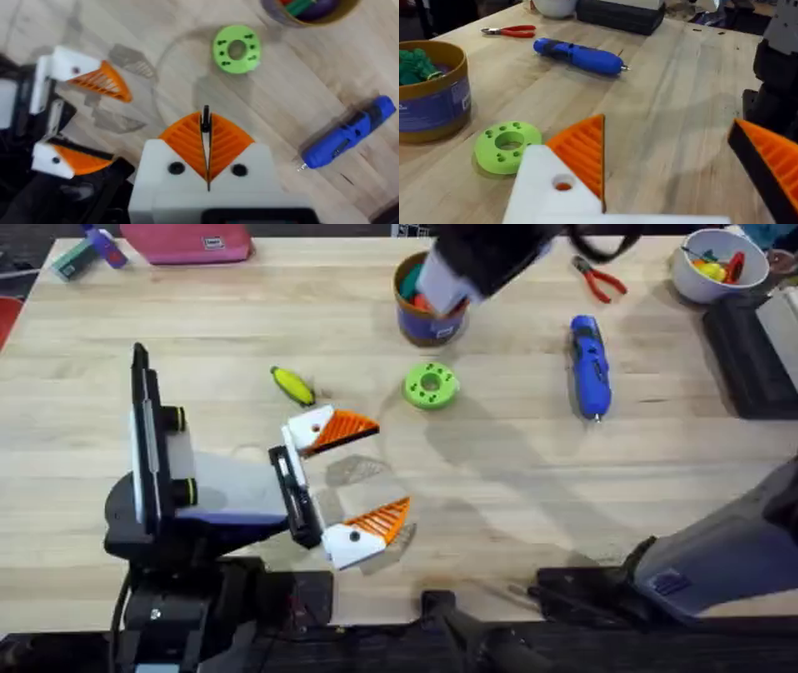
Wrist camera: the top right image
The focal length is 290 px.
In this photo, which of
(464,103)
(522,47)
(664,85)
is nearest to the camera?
(464,103)

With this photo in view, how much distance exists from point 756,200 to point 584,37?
555 mm

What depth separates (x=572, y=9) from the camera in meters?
0.84

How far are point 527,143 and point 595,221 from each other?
0.29 meters

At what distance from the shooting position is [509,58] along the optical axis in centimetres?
62.2

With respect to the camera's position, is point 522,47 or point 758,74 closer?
point 758,74

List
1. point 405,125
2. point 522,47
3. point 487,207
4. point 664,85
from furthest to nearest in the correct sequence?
point 522,47 > point 664,85 > point 405,125 > point 487,207

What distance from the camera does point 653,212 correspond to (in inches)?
13.09

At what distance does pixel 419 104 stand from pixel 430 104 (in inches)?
0.46

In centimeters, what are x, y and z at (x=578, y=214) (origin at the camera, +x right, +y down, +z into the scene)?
(-0.8, 3.9, 10.7)

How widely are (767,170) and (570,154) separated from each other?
0.12m

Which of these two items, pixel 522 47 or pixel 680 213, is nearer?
pixel 680 213

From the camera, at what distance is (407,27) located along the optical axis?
294.1cm

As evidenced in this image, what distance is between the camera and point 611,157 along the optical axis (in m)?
0.40

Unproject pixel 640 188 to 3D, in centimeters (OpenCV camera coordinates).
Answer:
(5.2, 9.6, 35.9)

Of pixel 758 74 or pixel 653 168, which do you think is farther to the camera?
pixel 758 74

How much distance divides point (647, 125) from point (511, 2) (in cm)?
261.0

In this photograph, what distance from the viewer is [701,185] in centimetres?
37.2

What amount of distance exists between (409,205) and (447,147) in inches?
3.74

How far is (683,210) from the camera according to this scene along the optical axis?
0.34 m

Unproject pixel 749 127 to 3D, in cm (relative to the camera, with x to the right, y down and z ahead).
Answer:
(10.1, 1.0, 19.1)

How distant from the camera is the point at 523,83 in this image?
1.784ft

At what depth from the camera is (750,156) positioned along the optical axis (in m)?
0.18
